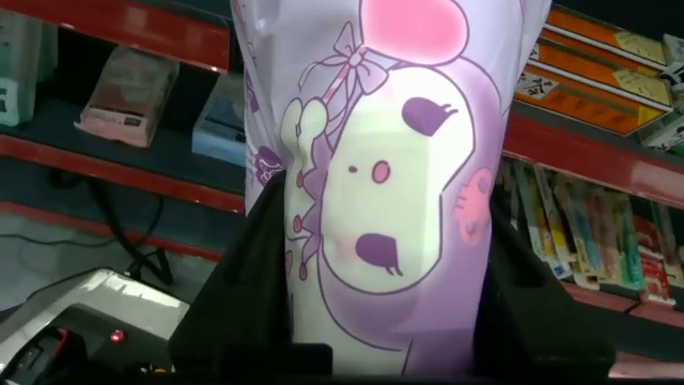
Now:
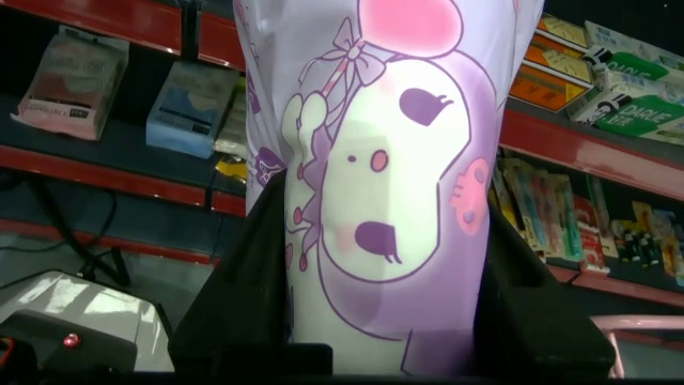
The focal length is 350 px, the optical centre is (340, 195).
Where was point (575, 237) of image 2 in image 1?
[635, 263]
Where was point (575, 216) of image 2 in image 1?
[635, 240]
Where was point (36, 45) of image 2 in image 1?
[99, 57]
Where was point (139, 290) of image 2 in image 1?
[180, 289]
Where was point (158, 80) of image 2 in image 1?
[205, 90]
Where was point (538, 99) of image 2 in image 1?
[604, 122]
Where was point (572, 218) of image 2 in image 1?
[631, 242]
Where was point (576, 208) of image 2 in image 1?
[637, 230]
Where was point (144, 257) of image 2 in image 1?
[186, 257]
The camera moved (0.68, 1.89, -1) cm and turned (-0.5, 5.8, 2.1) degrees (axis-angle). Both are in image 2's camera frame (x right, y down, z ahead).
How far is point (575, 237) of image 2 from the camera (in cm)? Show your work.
Same point in image 1: (635, 263)
Lens distortion: small
Without the rotation = (635, 263) rotated by (0.5, -5.8, -2.1) degrees = (581, 245)
Disparity in y = 245 - 237 = 8 px, too small to triangulate
Depth by eye: about 85.6 cm
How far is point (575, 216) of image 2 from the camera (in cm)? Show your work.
Same point in image 1: (635, 240)
Lens distortion: small
Without the rotation = (635, 240) rotated by (0.5, -5.8, -2.1) degrees = (580, 224)
Disparity in y = 224 - 216 = 8 px, too small to triangulate
Depth by eye: about 88.3 cm
